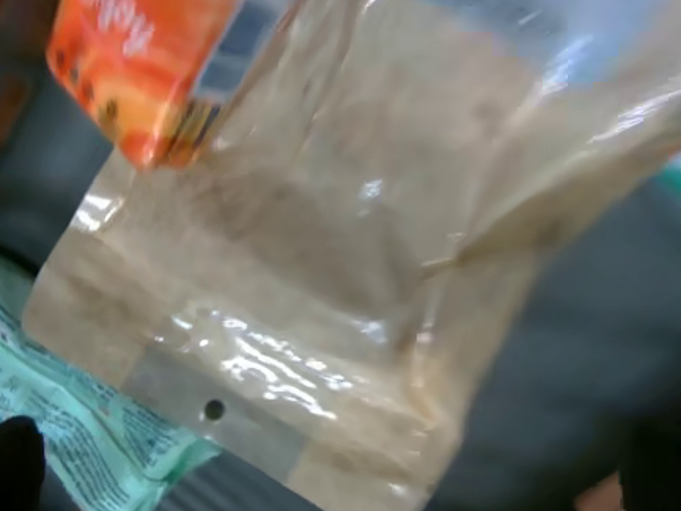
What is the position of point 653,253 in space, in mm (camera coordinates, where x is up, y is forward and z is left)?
(0, 166, -100)

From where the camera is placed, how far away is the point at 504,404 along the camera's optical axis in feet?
0.631

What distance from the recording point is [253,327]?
178 mm

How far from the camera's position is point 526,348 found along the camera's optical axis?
0.184 m

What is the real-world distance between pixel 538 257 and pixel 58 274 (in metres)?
0.168

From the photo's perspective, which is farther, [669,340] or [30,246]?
[30,246]

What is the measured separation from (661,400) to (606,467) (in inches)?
1.27

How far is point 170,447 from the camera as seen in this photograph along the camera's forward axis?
0.185 meters

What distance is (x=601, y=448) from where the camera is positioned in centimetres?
18.7

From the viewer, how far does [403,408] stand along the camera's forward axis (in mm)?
179

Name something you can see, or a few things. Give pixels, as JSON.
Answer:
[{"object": "clear pouch", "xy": [332, 250]}]

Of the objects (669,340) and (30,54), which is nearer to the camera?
(30,54)

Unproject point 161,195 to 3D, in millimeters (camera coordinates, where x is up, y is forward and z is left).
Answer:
(20, 170, 61)

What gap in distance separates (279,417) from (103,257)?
0.279 ft

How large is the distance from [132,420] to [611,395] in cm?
17.4

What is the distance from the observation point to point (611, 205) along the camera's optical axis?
0.530ft

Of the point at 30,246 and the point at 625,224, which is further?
the point at 30,246

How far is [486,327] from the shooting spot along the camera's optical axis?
0.180 meters
